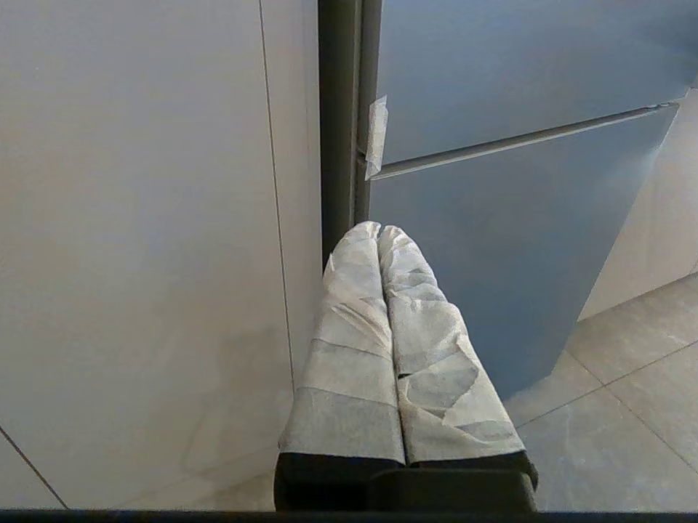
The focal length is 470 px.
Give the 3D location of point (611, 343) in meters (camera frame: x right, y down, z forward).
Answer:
(0.773, 0.243, 1.412)

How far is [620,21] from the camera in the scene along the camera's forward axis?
2.277ft

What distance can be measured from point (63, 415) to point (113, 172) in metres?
0.498

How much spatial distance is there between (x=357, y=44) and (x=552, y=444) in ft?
3.524

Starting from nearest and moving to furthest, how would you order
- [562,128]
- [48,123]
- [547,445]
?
[48,123]
[562,128]
[547,445]

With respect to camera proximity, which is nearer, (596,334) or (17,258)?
(17,258)

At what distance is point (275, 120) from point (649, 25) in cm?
58.1

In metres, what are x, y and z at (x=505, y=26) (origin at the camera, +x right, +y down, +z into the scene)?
(0.200, -0.303, 0.614)

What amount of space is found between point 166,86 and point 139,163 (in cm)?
11.1

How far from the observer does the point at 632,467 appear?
45.38 inches

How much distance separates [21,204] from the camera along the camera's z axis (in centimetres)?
58.4

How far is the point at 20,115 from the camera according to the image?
52.7 cm

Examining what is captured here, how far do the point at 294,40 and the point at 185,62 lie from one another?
0.472ft

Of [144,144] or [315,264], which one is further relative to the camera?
[315,264]

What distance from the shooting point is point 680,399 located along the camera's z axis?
1.291m

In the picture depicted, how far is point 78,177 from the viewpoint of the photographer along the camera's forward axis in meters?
0.595

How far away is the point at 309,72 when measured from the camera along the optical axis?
65.2cm

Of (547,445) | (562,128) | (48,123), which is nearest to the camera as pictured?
(48,123)

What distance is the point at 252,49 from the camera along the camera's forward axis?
1.958ft

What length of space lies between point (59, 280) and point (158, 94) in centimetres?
31.1

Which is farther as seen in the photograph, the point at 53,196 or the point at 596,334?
the point at 596,334

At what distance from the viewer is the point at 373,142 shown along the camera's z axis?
24.39 inches

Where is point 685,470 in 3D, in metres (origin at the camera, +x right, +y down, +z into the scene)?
(0.816, 0.509, 1.154)
